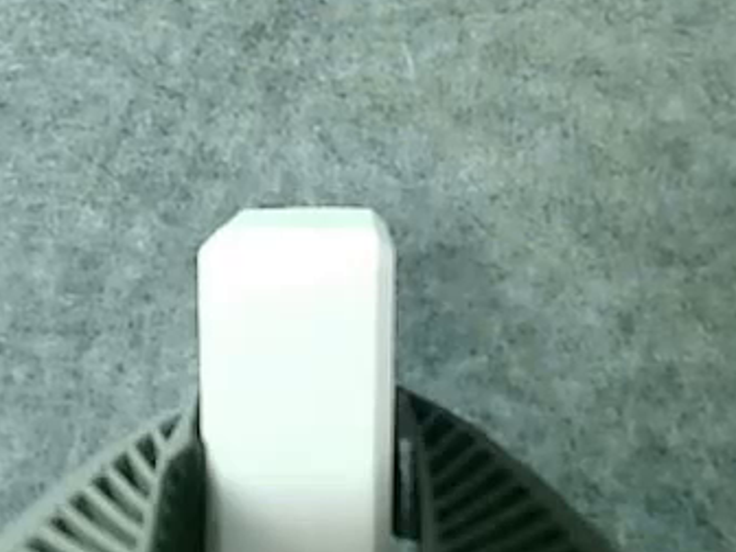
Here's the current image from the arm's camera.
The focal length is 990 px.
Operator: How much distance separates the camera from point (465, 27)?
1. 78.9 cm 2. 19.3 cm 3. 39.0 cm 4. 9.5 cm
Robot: 2. 19.3 cm
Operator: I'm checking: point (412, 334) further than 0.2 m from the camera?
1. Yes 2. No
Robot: 2. No
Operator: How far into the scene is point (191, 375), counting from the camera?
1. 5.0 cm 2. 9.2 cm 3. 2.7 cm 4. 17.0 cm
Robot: 4. 17.0 cm
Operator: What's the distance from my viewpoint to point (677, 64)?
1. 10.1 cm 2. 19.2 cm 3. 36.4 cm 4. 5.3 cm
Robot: 2. 19.2 cm
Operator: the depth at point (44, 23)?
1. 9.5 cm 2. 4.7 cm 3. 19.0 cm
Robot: 3. 19.0 cm
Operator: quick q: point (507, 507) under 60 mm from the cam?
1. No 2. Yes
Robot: 1. No
